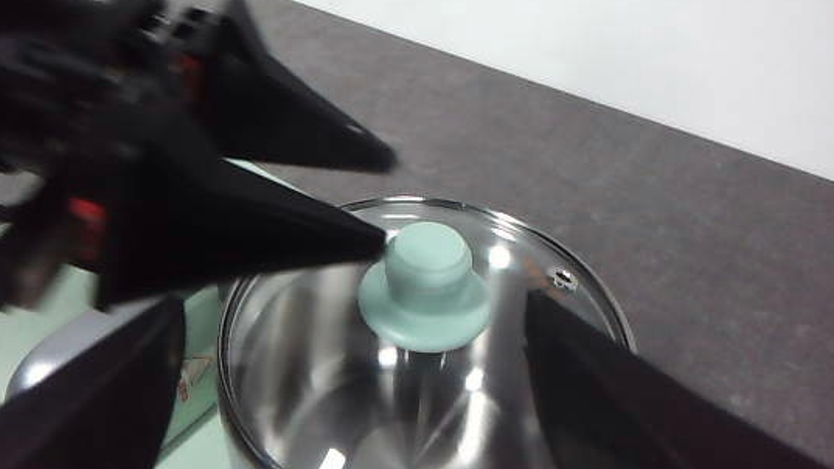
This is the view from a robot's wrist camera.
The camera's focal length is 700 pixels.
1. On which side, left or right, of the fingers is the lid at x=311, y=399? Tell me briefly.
The lid at x=311, y=399 lies to the gripper's left.
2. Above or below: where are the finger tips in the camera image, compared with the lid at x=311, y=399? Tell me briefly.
In the camera image, the finger tips are above the lid at x=311, y=399.
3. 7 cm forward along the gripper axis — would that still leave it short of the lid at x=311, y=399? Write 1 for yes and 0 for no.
1
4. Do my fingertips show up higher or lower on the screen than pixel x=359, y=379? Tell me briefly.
The fingertips are higher in the frame.
